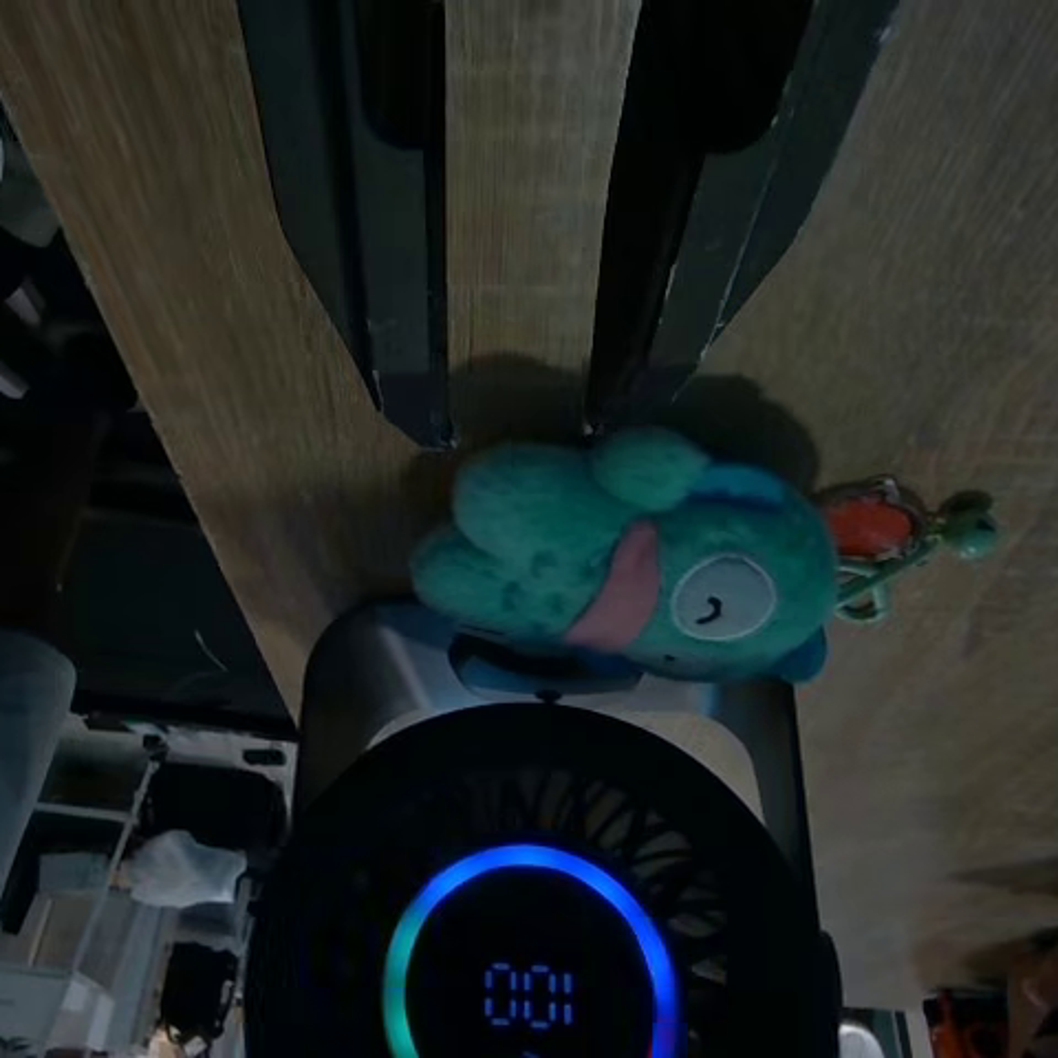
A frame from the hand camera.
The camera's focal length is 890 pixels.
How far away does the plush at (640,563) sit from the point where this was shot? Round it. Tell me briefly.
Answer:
Approximately 0.20m.
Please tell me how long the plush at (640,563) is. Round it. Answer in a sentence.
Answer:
I make the plush at (640,563) about 0.09m.
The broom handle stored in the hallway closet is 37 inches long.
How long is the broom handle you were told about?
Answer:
37 inches
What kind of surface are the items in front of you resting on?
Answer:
A wood-grain surface
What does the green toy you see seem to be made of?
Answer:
Soft, fuzzy fabric
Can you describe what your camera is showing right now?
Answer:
In dim light, a green stuffed toy with a pink band lies on a wood-grain surface beside a dark round fan-like device with a glowing ring and digital display, with two dark gripper fingers reaching in from the top.
